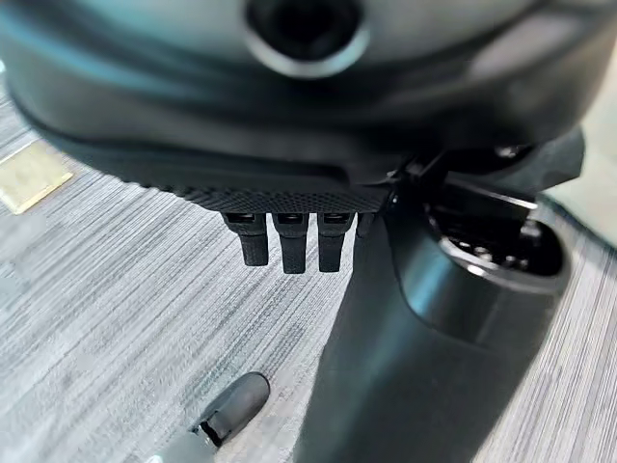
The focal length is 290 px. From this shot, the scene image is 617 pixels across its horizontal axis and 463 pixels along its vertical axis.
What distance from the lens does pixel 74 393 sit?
522 mm

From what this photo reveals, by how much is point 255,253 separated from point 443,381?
117 millimetres

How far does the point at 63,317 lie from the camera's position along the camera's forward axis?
1.814 feet

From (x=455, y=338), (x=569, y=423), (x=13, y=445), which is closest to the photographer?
(x=455, y=338)

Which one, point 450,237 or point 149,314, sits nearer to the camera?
point 450,237

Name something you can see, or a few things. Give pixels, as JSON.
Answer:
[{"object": "small brass plate", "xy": [29, 177]}]

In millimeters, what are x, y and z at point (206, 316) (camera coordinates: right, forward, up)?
(-234, 592, -150)

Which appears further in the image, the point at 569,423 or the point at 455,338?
the point at 569,423

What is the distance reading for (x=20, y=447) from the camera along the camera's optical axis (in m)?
0.486

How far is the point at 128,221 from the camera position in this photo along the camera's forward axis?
2.045 ft

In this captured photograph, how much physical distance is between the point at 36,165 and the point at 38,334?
14.70 inches

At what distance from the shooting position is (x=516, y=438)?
0.653 m

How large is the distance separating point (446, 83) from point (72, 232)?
765 mm

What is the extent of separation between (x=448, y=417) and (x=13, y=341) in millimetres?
771

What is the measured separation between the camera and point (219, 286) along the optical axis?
0.610 metres

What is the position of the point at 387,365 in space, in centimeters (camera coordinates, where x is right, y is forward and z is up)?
(1.6, 7.1, -3.0)

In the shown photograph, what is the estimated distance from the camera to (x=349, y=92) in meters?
0.049

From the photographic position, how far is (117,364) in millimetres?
546
